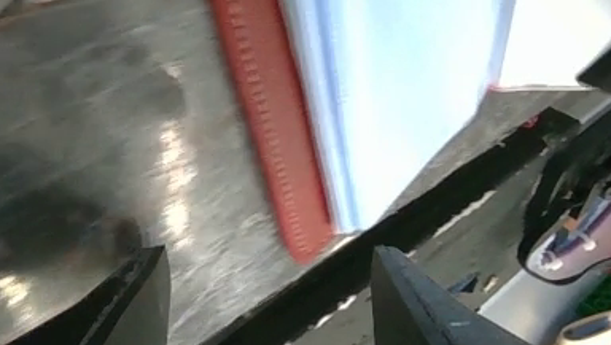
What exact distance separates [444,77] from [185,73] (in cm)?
7.9

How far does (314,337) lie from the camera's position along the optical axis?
0.249 metres

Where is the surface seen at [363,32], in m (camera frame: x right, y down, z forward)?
(0.012, -0.029, 0.144)

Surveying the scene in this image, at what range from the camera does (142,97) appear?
0.123 m

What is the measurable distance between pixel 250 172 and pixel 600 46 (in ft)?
0.336

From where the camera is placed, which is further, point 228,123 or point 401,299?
point 228,123

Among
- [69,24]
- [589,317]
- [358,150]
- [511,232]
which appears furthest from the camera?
[589,317]

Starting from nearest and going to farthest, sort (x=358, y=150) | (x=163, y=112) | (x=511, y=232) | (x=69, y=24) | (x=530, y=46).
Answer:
(x=69, y=24) → (x=163, y=112) → (x=358, y=150) → (x=530, y=46) → (x=511, y=232)

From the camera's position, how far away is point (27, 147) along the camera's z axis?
0.111 m

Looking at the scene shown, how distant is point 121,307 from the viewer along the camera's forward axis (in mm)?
106

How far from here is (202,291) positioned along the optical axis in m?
0.176

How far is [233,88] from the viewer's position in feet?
0.461

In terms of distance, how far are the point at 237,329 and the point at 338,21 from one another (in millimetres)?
127

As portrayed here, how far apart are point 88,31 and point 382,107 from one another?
3.09 inches

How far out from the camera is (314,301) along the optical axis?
0.806 ft

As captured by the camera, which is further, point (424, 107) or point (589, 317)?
point (589, 317)

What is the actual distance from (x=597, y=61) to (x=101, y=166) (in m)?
0.126

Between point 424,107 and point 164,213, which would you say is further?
point 424,107

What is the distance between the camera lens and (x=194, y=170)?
0.147 meters

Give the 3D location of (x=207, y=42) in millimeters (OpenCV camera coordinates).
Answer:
(-18, -24, 128)

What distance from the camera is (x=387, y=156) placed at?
0.180 m

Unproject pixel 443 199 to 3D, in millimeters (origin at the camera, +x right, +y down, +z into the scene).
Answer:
(57, 11, 289)
